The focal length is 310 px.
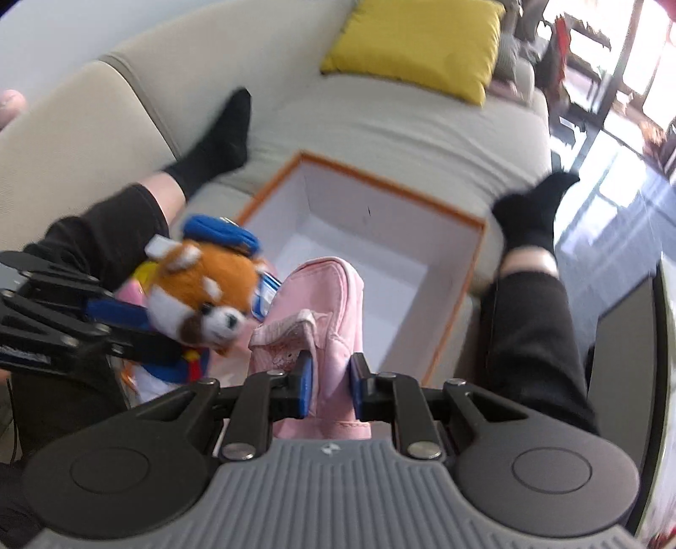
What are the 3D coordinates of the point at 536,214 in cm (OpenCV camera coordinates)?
(32.2, -11.9, 40.1)

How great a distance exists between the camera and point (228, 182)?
49.2 centimetres

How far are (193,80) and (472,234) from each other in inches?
21.41

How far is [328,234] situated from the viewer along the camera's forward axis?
1.344 ft

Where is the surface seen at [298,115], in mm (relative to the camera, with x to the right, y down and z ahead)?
(-66, -372, 590)

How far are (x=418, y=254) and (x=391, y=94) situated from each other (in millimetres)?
477

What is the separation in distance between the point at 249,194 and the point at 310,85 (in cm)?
42.8

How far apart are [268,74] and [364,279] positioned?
53.4cm

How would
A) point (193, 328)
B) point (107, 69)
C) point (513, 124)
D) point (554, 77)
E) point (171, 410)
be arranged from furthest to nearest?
point (554, 77) → point (513, 124) → point (107, 69) → point (193, 328) → point (171, 410)

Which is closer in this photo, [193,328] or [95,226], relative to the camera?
[193,328]

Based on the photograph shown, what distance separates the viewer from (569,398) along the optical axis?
208mm

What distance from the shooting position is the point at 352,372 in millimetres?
119

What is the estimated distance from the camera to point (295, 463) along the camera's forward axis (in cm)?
5.3

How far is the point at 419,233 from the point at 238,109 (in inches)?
17.39

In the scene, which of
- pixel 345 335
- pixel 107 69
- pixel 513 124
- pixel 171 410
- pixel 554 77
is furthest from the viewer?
pixel 554 77

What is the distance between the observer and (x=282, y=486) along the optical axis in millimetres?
46

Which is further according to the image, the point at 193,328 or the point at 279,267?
the point at 279,267

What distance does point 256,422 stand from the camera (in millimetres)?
68

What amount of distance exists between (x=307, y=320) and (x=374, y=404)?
0.05 m

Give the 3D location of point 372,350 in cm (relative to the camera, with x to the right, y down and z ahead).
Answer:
(4.7, 6.7, 34.1)

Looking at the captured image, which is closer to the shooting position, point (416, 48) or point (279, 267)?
point (279, 267)

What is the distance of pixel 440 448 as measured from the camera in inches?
2.24

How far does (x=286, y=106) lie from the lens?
62.2 cm
